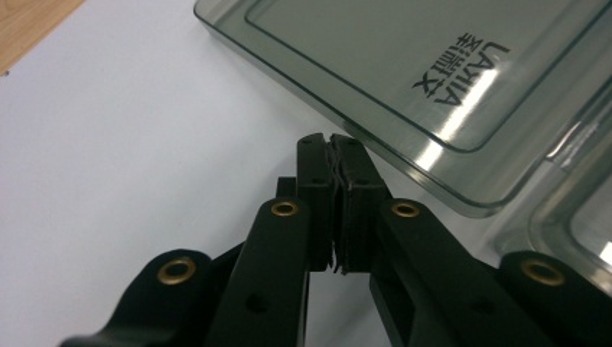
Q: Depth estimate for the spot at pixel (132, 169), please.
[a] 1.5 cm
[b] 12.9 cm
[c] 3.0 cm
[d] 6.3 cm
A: [b] 12.9 cm
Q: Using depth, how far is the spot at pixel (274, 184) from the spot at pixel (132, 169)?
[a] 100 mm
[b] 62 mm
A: [b] 62 mm
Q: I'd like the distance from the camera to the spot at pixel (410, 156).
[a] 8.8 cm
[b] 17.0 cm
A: [a] 8.8 cm
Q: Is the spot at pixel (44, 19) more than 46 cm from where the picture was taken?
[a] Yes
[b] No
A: [b] No
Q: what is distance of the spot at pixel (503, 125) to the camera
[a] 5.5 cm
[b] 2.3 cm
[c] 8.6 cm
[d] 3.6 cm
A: [c] 8.6 cm
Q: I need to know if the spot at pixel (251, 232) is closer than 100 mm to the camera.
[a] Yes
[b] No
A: [a] Yes
